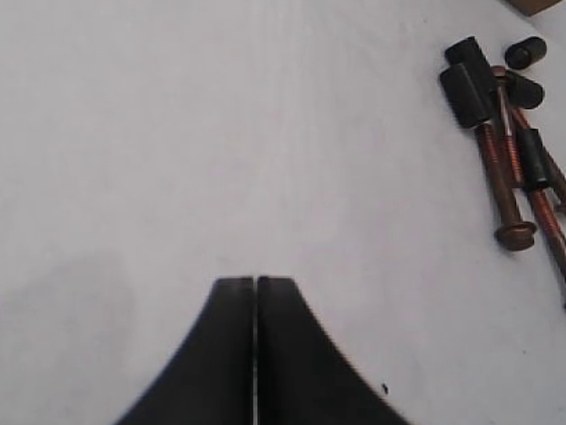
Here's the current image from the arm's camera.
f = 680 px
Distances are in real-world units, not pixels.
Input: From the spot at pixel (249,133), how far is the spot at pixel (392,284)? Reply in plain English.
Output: I'd say 86 millimeters.
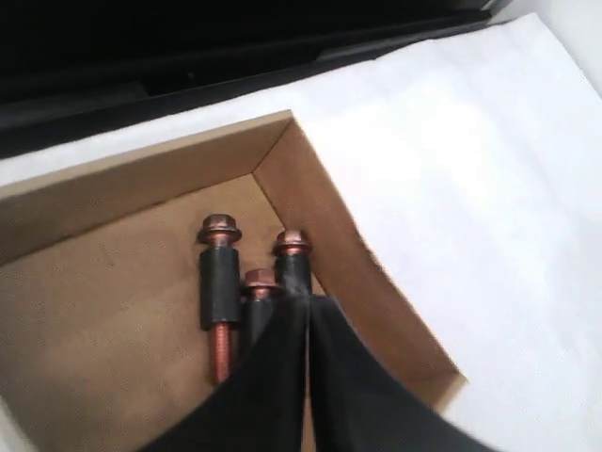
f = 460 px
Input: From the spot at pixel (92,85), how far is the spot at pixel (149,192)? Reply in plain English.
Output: I'd say 80 millimeters.
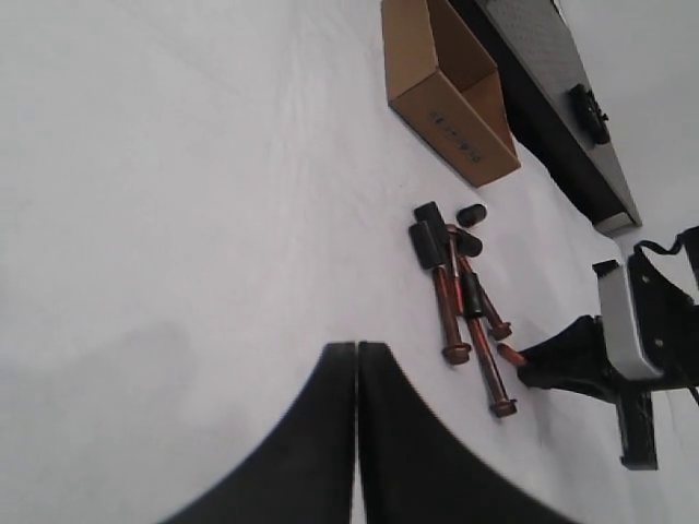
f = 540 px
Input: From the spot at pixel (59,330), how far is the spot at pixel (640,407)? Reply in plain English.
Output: I'd say 340 millimeters.
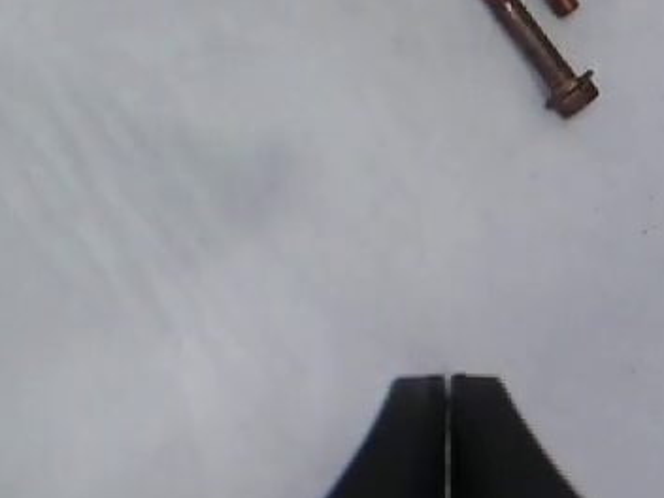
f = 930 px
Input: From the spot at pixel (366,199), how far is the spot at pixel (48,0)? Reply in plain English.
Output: I'd say 106 millimeters.
